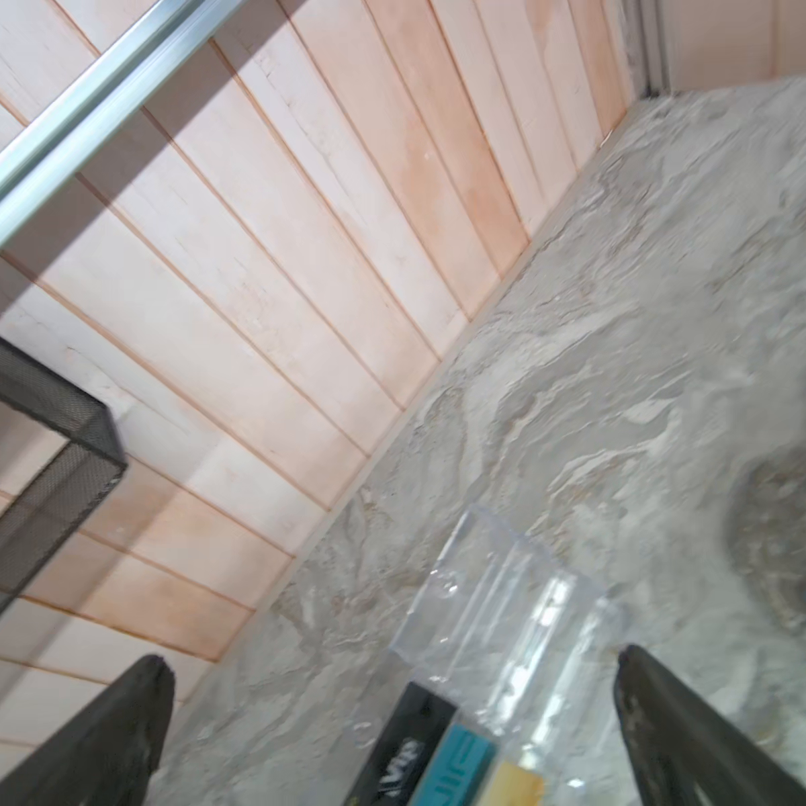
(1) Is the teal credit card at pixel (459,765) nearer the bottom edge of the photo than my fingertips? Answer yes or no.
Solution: yes
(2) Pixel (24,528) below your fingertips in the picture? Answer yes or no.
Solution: no
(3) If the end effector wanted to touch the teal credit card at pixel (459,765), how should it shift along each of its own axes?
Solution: right: 43 mm; down: 206 mm; forward: 91 mm
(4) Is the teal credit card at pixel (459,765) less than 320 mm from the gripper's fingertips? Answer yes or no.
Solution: yes
